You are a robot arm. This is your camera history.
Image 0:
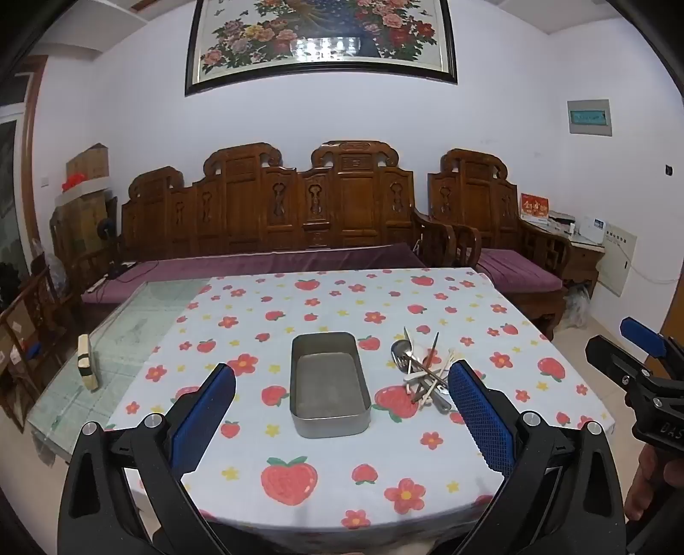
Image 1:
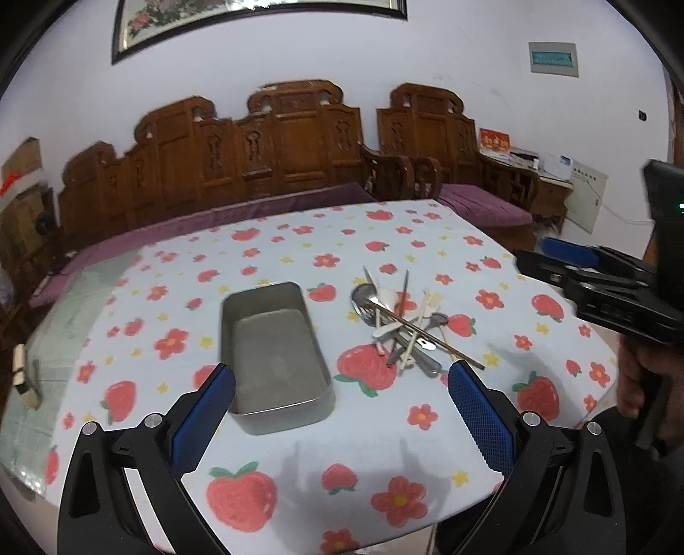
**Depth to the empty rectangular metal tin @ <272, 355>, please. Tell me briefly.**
I'd estimate 350 mm.

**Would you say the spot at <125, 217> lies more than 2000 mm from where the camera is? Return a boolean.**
false

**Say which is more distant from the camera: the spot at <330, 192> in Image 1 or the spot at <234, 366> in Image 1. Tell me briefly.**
The spot at <330, 192> in Image 1 sits farther back.

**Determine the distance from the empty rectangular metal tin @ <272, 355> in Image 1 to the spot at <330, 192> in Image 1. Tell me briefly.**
Straight line: 1091 mm.

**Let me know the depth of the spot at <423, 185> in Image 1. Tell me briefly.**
I'd estimate 1031 mm.

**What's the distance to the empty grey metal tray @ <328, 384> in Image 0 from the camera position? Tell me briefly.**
I'd say 463 mm.

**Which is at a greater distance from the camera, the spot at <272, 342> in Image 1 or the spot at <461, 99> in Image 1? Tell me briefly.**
It's the spot at <461, 99> in Image 1.

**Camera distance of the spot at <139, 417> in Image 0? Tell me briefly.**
It's 347 mm away.

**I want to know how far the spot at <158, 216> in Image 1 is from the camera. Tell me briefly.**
I'd say 1186 mm.

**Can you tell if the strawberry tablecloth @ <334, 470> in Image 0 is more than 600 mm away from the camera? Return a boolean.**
false

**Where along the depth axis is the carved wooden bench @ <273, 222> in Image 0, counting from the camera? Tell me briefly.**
Depth: 1503 mm.

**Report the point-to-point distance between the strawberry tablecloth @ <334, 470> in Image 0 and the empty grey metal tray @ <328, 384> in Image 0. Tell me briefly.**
My estimate is 174 mm.

